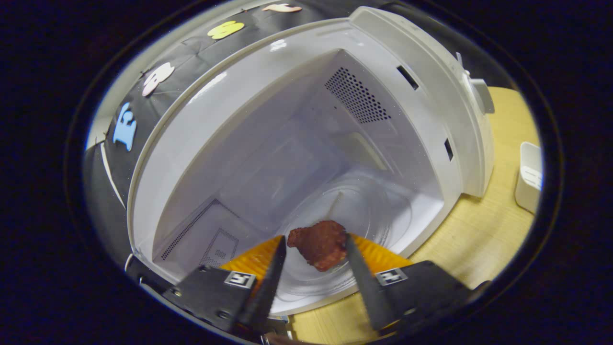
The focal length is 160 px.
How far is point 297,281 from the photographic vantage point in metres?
0.17

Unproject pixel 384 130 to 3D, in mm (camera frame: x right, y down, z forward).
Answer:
(64, -43, 114)

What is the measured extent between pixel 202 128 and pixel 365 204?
0.21 metres

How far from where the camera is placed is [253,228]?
34.4 cm

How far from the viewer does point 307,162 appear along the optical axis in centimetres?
32.6

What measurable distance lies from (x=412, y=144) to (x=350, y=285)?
0.16 metres

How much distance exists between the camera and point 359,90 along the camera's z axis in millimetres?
93

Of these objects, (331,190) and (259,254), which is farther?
(331,190)

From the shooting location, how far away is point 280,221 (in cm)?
35.9

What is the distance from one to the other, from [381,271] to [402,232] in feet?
0.26

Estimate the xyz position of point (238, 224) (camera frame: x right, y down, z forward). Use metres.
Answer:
(-0.165, 0.131, 0.319)

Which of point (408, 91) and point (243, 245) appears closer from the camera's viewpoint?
point (408, 91)

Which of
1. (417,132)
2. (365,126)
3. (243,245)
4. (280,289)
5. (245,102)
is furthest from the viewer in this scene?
(243,245)

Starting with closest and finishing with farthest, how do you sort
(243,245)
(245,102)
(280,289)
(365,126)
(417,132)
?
1. (245,102)
2. (417,132)
3. (365,126)
4. (280,289)
5. (243,245)

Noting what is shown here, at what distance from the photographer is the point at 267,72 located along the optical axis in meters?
0.06

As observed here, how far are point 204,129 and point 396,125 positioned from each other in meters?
0.12

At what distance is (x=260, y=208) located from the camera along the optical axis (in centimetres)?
33.9

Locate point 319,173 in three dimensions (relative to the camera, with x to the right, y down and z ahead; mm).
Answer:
(22, -5, 339)

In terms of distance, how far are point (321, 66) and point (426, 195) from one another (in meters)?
0.17

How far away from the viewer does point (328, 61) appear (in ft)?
0.25

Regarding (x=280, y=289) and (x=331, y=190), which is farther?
(x=331, y=190)

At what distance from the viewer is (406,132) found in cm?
9.3

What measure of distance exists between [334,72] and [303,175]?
261 mm
